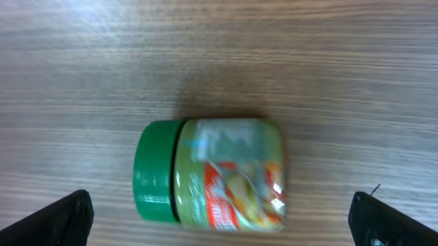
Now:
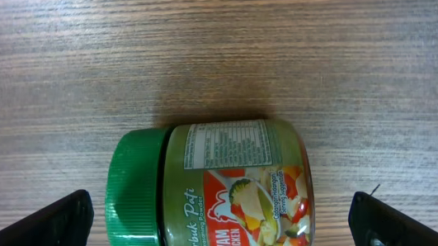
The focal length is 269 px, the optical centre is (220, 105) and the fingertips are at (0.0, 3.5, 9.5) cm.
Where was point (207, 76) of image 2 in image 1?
[217, 73]
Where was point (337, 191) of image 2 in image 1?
[323, 181]
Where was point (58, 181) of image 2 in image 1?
[92, 153]
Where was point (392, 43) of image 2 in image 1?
[370, 54]
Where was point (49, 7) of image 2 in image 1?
[100, 14]
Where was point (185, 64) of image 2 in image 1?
[199, 63]
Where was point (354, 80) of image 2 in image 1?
[337, 83]
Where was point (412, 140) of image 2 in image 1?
[389, 139]
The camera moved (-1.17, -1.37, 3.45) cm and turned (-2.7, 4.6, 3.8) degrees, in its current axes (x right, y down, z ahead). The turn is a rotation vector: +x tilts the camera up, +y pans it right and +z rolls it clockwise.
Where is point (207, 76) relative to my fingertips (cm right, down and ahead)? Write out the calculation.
Same point in image 1: (217, 73)
Lens distortion: small
With the camera's turn undone = (217, 73) rotated by (2.7, -4.6, -3.8) degrees = (193, 61)
Disparity in y = 61 - 76 = -15 px
Pixels from centre = 61 - 105 = -44 px
Depth = (focal length * move down - pixels from centre * move ahead) / disparity = (269 * (-1.37) - (-44) * 3.45) / (-15) = (-368.53 - (-151.8)) / (-15) = -216.73 / (-15) = 14.4 cm
Right of the camera = (x - centre x) * depth / focal length = (207 - 220) * 14.4 / 269 = -0.7 cm
Down from the camera = (y - centre y) * depth / focal length = (76 - 105) * 14.4 / 269 = -1.6 cm
Offset = (right, down, depth) - fingertips = (-0.7, -1.6, 14.4) - (0.0, 3.5, 9.5) = (-0.7, -5.1, 4.9) cm
Between the fingers? no
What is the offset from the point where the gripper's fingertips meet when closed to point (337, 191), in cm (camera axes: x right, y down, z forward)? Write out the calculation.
Same point in image 1: (323, 181)
Lens distortion: small
With the camera's turn undone = (323, 181) rotated by (2.7, -4.6, -3.8) degrees = (302, 160)
Disparity in x = 302 - 337 = -35 px
Pixels from centre = 302 - 220 = 82 px
Depth = (focal length * move right - pixels from centre * move ahead) / disparity = (269 * (-1.17) - 82 * 3.45) / (-35) = (-314.73 - 282.9) / (-35) = -597.63 / (-35) = 17.1 cm
Right of the camera = (x - centre x) * depth / focal length = (337 - 220) * 17.1 / 269 = 7.4 cm
Down from the camera = (y - centre y) * depth / focal length = (191 - 105) * 17.1 / 269 = 5.5 cm
Offset = (right, down, depth) - fingertips = (7.4, 5.5, 17.1) - (0.0, 3.5, 9.5) = (7.4, 2.0, 7.6) cm
Between the fingers? no
